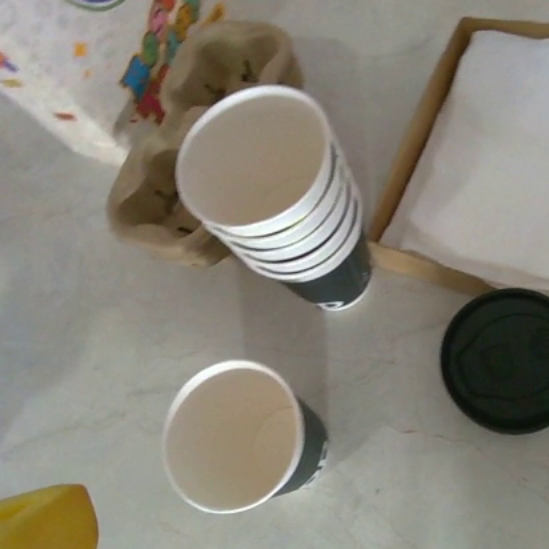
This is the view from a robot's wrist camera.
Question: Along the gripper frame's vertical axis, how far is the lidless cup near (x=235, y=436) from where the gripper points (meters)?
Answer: down: 0.179

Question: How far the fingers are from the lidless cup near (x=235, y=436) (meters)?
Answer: 0.309

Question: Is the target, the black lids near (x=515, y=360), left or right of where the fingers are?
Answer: right

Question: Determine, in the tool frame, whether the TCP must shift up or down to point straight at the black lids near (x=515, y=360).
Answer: down

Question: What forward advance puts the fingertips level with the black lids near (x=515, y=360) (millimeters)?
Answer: 198

